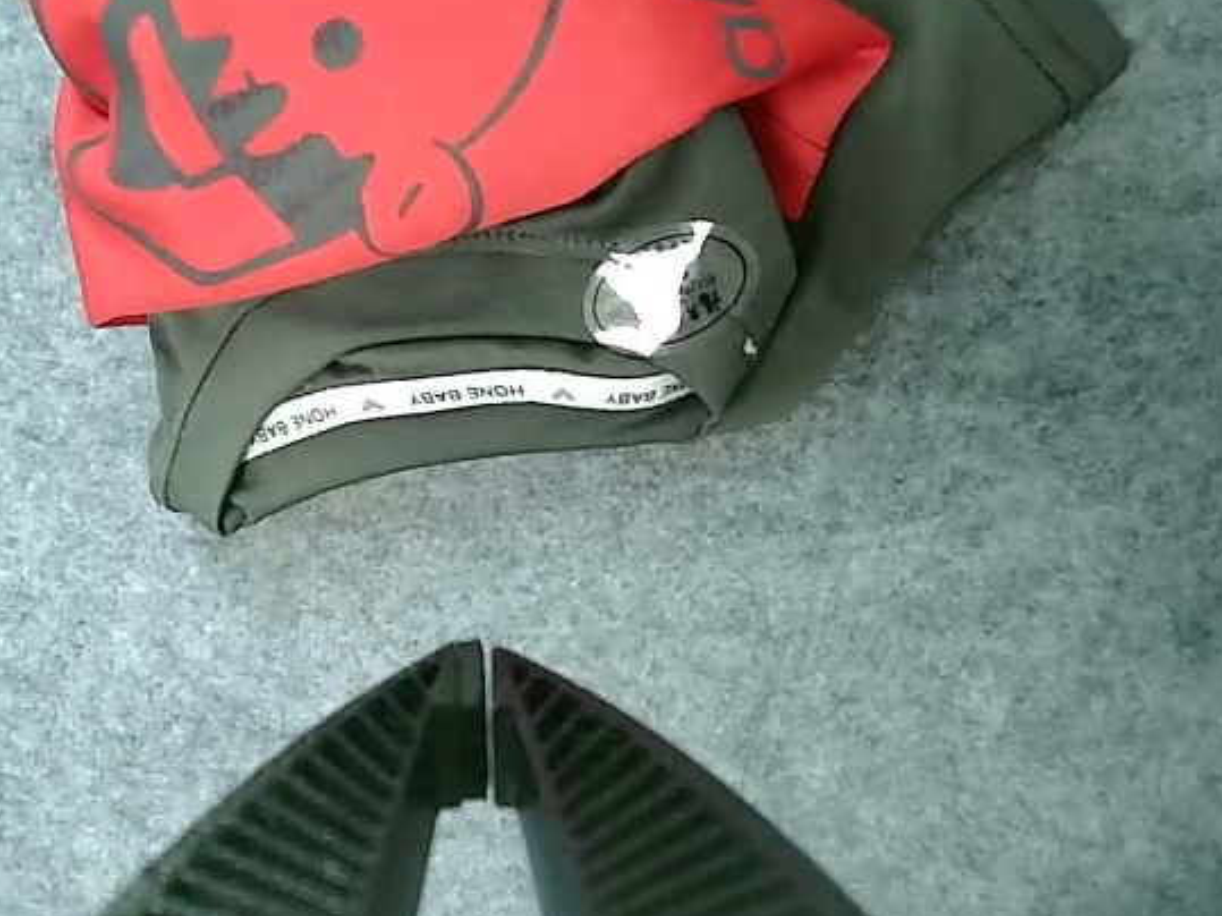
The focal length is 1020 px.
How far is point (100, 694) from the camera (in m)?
0.29
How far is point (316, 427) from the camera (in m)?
0.24
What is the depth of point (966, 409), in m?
0.24
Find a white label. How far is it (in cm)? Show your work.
Location: (345, 404)
Edges: (260, 427), (671, 375)
Size in the image = √((671 − 260)² + (427 − 375)²) = 414 px
Actual size ≈ 9.6 cm
Depth = focal length × actual size ÷ size in the image = 1020 × 9.6 ÷ 414 = 23.7 cm
